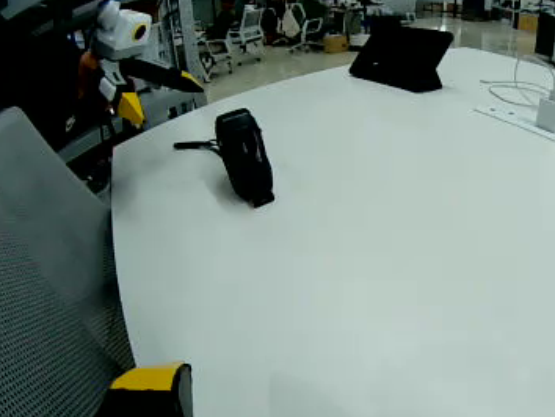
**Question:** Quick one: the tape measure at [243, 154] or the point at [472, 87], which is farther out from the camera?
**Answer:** point at [472, 87]

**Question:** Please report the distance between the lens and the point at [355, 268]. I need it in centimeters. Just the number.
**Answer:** 25.7

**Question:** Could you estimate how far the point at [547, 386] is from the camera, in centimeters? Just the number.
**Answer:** 13.3

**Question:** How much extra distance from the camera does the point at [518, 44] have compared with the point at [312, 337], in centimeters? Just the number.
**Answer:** 369.2

